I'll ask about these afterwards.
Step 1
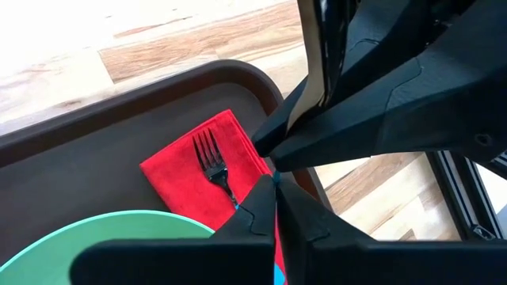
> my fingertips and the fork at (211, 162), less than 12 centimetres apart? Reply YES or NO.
NO
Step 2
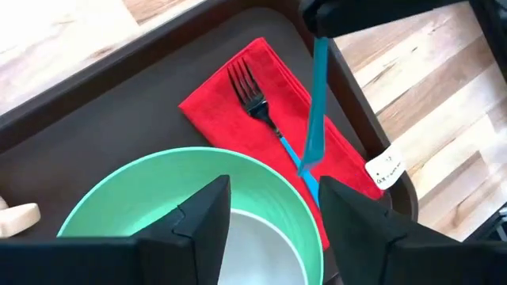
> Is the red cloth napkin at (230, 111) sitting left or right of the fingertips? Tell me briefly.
The red cloth napkin at (230, 111)? left.
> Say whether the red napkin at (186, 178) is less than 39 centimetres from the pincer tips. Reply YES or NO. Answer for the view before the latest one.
YES
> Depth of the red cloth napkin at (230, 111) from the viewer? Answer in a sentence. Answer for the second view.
The camera is 26.9 centimetres from the red cloth napkin at (230, 111).
